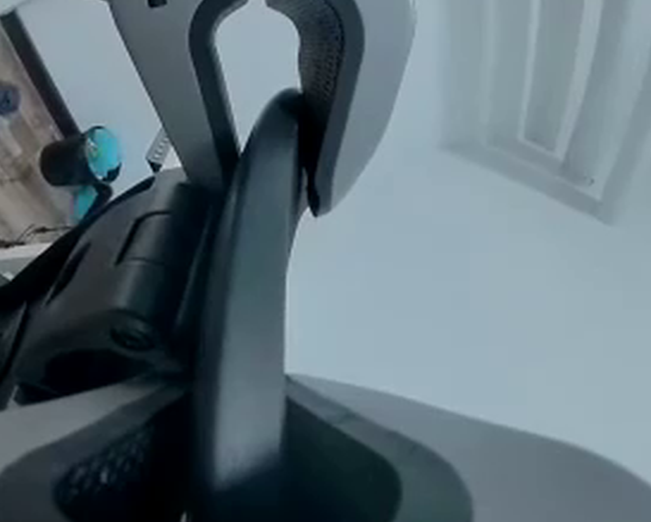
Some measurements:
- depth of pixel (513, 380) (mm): 846
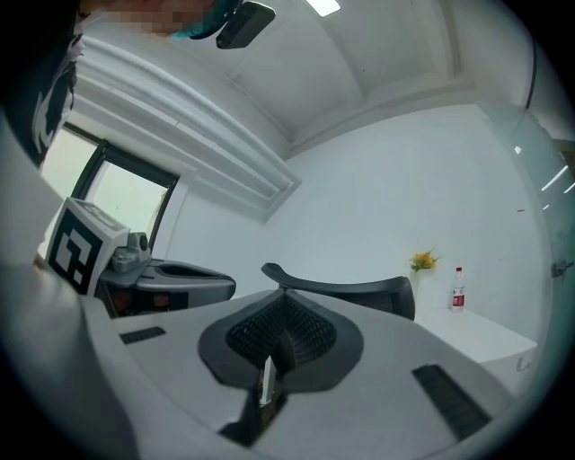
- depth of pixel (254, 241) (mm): 1549
